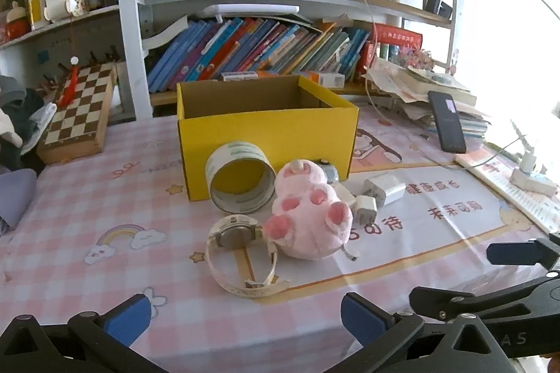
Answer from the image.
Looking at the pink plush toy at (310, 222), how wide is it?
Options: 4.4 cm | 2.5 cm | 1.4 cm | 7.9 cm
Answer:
7.9 cm
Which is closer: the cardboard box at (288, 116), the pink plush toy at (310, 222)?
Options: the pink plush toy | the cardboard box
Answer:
the pink plush toy
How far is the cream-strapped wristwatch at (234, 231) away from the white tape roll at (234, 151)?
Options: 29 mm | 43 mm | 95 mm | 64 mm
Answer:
95 mm
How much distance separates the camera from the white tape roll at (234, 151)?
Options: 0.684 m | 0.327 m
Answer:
0.327 m
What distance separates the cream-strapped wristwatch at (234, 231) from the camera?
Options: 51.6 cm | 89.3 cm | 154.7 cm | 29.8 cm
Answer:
29.8 cm
